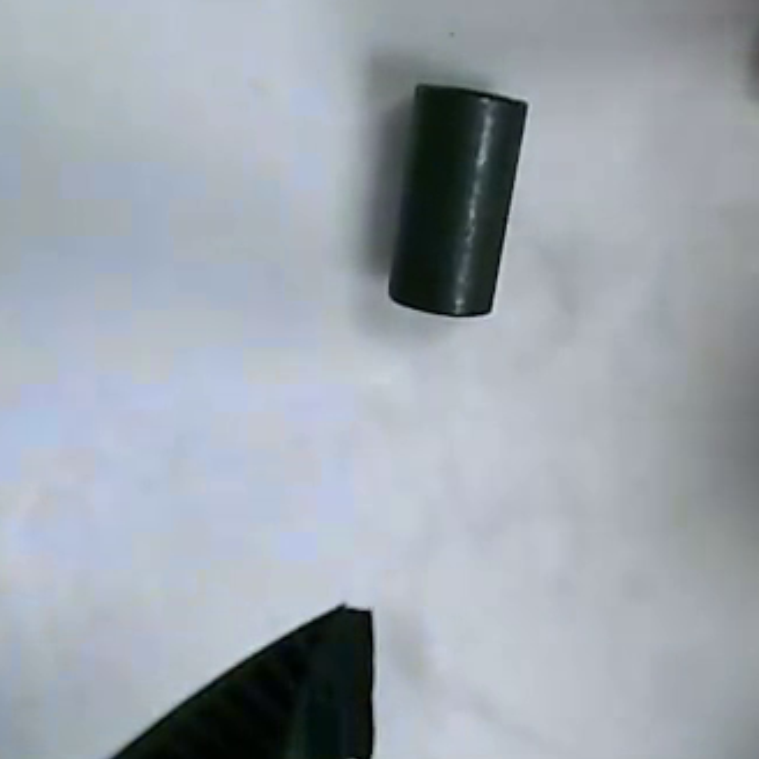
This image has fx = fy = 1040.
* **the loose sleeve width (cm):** 1.7
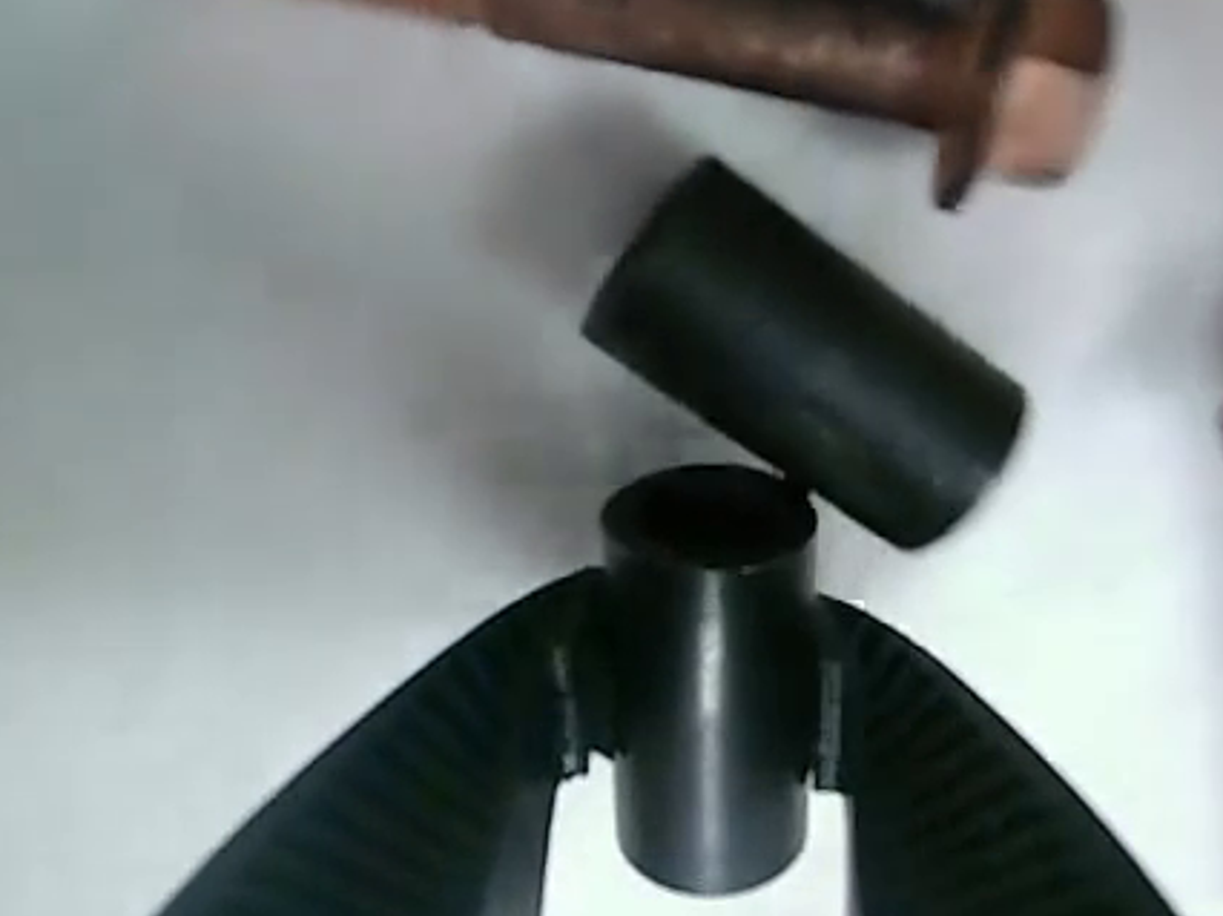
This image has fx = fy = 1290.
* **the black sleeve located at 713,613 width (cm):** 2.1
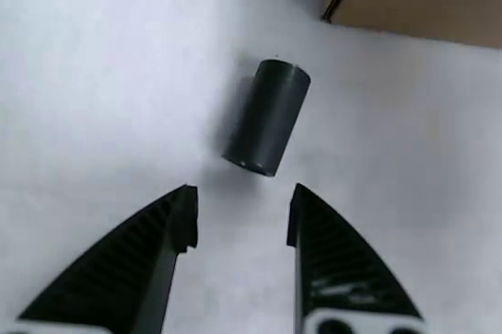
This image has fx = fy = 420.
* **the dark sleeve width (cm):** 1.9
